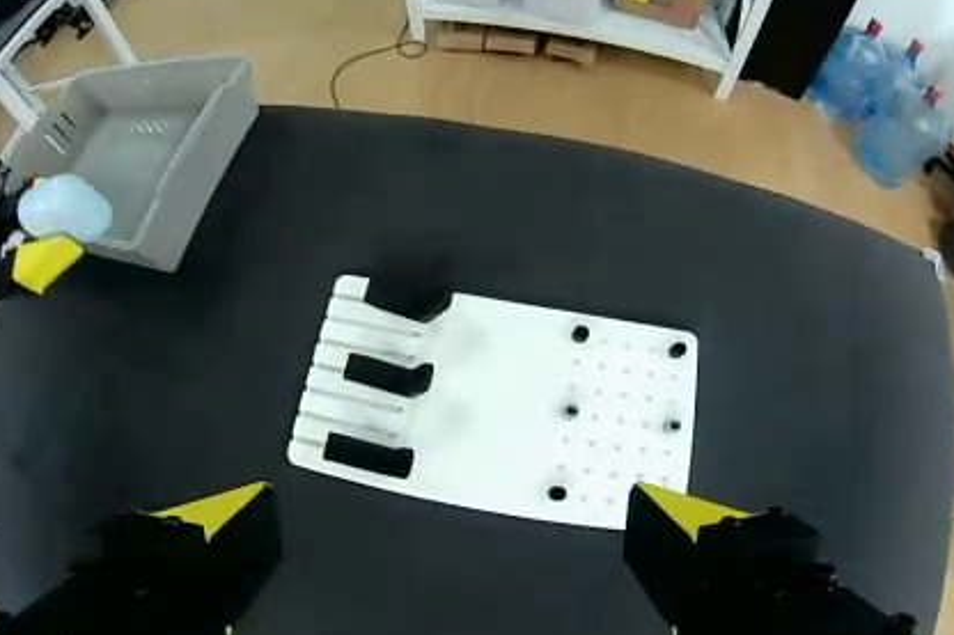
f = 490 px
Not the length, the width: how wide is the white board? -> 155 mm
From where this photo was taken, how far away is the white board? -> 345 mm
